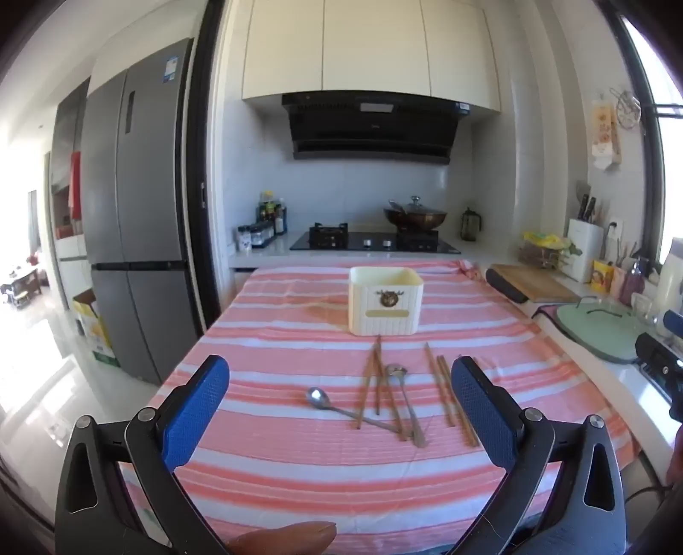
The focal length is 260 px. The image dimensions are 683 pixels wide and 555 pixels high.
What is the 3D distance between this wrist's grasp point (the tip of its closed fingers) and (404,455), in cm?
26.5

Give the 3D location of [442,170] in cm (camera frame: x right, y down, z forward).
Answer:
(61.4, -66.6, 138.9)

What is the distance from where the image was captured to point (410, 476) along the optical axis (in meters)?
0.25

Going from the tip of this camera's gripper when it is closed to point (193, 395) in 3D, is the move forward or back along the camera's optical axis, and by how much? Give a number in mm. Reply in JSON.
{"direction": "back", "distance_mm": 52}

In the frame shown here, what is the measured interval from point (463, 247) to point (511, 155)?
1.737 ft

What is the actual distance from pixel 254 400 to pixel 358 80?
1.24 m

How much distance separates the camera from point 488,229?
1.24 meters

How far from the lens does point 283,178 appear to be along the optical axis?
1447mm

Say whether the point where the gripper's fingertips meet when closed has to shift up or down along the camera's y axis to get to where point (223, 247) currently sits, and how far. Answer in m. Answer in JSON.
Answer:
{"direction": "up", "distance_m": 0.173}

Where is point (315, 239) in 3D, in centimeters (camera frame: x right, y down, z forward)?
(-11.1, -20.0, 121.5)

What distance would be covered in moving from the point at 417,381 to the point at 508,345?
26.9 cm

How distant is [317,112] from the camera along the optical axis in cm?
111.3

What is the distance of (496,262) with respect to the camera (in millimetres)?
968

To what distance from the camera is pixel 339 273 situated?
95.8 cm

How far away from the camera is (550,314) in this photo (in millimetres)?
511

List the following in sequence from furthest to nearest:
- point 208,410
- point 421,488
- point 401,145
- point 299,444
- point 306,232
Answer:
point 306,232 > point 401,145 > point 299,444 > point 421,488 > point 208,410

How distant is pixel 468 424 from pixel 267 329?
1.539ft

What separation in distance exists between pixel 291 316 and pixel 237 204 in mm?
700

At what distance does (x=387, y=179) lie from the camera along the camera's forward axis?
4.693 ft

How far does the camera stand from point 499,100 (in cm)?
89.1

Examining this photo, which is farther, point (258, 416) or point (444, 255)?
point (444, 255)

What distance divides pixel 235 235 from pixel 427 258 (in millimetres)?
819

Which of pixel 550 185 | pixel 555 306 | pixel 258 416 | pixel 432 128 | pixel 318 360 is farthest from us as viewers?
pixel 432 128

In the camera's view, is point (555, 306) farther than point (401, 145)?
No

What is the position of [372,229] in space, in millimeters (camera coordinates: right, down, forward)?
(200, -315, 1532)

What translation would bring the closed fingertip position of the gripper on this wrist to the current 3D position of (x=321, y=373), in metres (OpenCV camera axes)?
(-0.032, 0.131, 0.332)

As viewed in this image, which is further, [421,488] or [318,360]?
[318,360]
